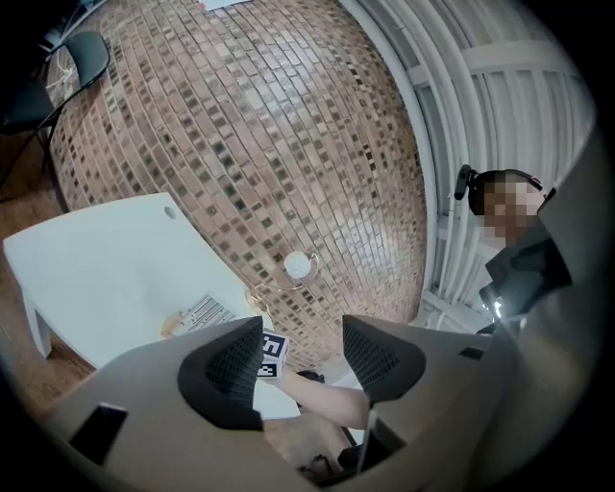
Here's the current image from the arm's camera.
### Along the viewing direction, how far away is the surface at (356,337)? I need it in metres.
0.078 m

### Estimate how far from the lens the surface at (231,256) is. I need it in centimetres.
67.7 cm

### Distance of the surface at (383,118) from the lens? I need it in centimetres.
70.9 cm

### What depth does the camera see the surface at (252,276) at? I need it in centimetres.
75.4 cm

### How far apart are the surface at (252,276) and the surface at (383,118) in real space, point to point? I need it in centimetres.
128.6 cm

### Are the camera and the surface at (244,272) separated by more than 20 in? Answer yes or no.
yes

